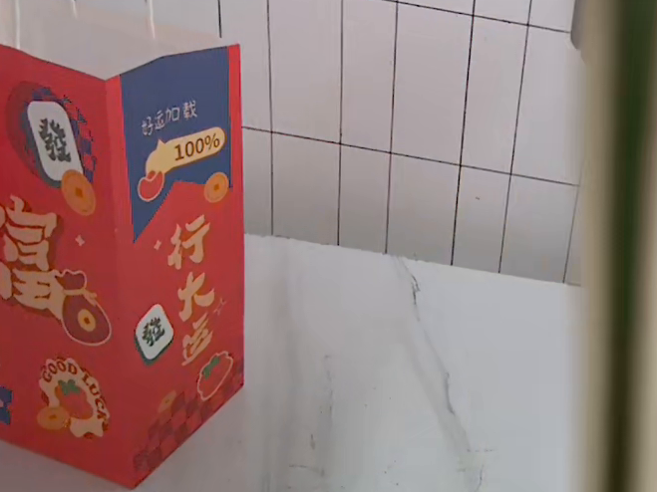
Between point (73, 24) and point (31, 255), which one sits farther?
point (73, 24)

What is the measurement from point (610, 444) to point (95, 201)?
409 millimetres

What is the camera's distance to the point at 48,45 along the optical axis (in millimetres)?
527

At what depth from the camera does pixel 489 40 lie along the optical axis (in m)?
0.68

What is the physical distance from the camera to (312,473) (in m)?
0.53

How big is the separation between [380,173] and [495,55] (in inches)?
7.51

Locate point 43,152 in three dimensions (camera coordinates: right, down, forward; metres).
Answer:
(-0.151, -0.054, 0.458)

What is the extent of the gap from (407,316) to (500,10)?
305 mm

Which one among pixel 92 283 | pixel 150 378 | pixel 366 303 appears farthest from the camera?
pixel 366 303

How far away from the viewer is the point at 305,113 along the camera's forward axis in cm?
79.3

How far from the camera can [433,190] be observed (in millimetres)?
780

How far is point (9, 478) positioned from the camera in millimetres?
553

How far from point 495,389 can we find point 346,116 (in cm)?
33.9

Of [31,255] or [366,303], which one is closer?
[31,255]

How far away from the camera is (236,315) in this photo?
57.4cm

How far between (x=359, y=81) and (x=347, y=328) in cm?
25.3

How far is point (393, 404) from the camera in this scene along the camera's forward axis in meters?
0.58

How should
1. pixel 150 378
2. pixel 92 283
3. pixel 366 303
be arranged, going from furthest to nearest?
pixel 366 303
pixel 150 378
pixel 92 283

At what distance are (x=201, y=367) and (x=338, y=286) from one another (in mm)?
196

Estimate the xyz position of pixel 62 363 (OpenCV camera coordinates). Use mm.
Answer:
(-154, 65, 522)

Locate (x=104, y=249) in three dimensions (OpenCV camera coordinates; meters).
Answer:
(-0.119, -0.002, 0.462)

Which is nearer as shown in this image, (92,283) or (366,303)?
(92,283)

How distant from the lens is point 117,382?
504mm
